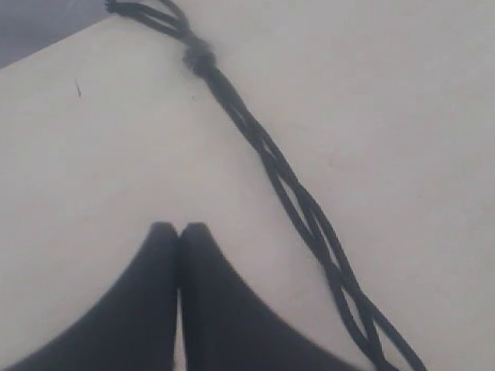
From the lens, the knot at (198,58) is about 52.5 cm away.
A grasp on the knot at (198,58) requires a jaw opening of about 2.9 cm.
